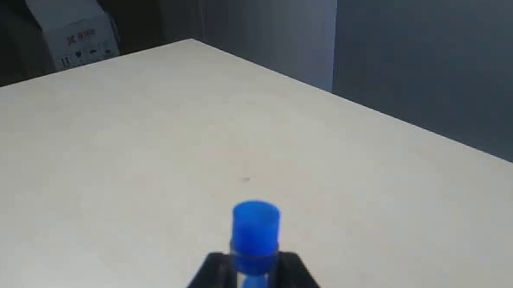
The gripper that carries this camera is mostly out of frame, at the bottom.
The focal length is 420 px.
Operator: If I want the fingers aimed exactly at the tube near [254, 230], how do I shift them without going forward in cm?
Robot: The sideways and vertical offset from the gripper's axis to the tube near [254, 230] is 0.0 centimetres right and 2.4 centimetres up.
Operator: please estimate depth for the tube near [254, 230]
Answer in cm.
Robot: The tube near [254, 230] lies at roughly 10.0 centimetres from the camera.
